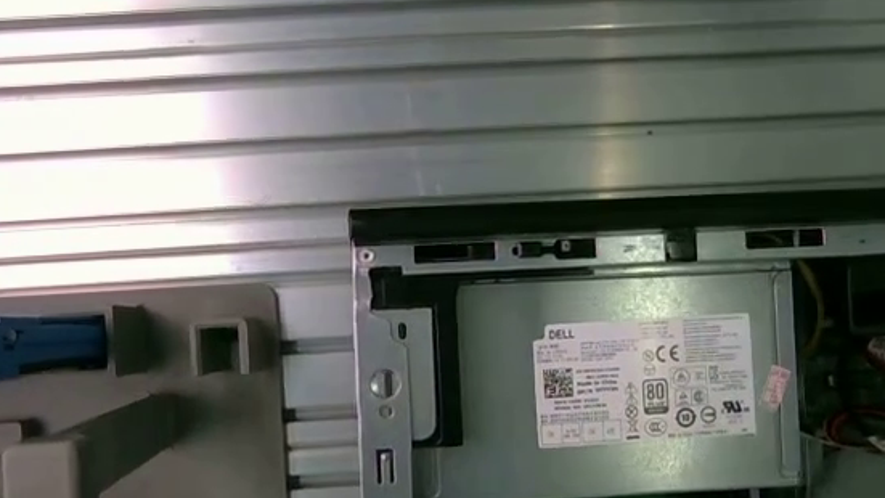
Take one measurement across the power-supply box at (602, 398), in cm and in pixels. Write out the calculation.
Real span ≈ 7.6 cm
Endpoints: (596, 276), (608, 494)
Apparent span = √((608 - 596)² + (494 - 276)²) = 218 px
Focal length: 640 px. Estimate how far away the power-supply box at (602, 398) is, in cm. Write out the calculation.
Depth = focal length · real span / apparent span = 640 · 7.6 / 218 = 22.3 cm
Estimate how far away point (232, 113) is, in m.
0.37
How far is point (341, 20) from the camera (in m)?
0.38
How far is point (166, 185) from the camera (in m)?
0.37
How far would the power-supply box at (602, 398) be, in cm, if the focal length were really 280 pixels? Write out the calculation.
Depth = focal length · real span / apparent span = 280 · 7.6 / 218 = 9.8 cm
